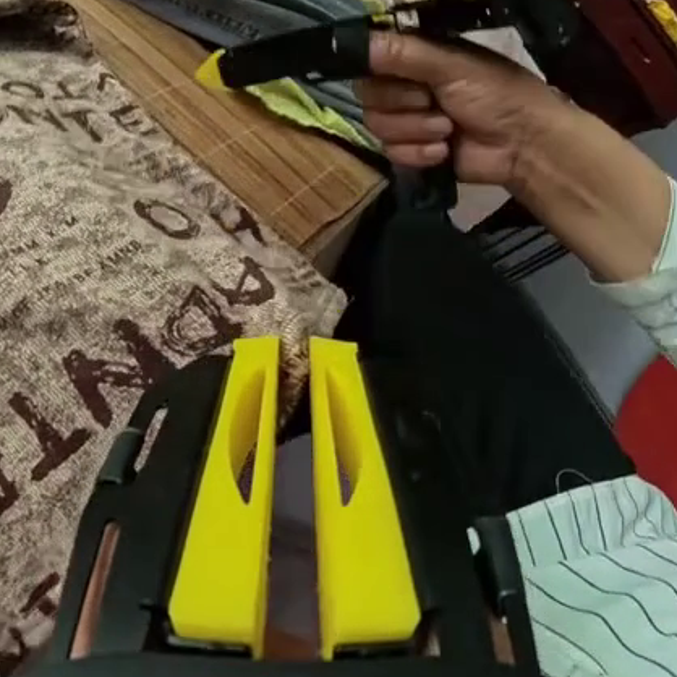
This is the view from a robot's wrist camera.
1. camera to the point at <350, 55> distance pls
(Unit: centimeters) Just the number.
19.7
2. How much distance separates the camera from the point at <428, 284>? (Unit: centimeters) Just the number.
34.6
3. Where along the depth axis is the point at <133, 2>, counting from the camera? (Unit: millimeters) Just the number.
290
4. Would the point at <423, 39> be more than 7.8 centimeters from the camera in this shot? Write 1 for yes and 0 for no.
1
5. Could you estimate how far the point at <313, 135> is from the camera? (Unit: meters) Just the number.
0.322
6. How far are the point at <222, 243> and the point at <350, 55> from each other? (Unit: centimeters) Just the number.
11.9
